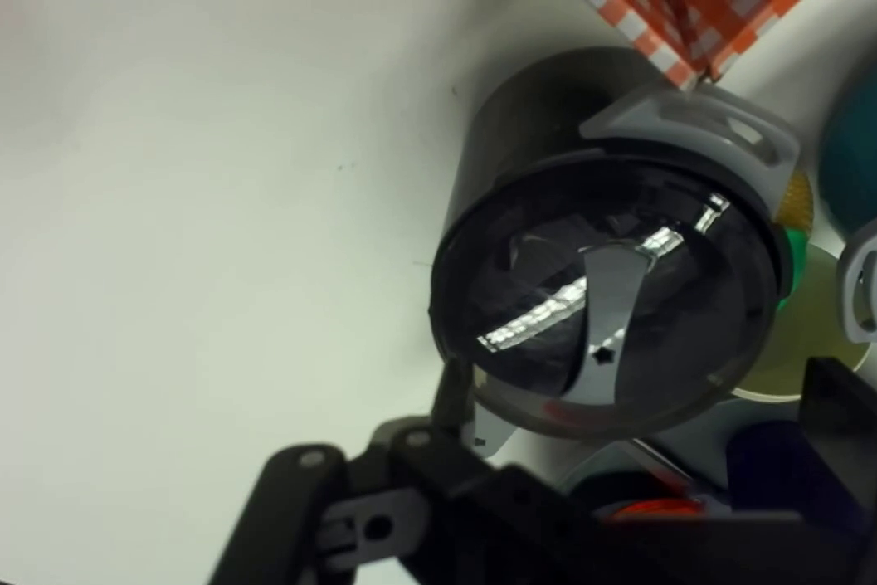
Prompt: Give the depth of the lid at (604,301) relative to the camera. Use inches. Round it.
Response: about 7 inches

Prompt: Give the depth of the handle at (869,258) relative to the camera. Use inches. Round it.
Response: about 8 inches

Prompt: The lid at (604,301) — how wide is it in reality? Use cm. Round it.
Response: about 11 centimetres

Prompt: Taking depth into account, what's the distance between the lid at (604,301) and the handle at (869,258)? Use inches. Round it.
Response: about 4 inches

